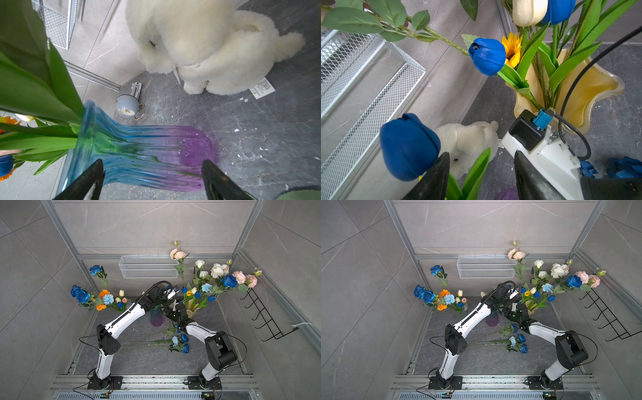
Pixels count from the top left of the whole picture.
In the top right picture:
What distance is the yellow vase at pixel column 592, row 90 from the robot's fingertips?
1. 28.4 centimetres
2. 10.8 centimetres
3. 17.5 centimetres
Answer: 3. 17.5 centimetres
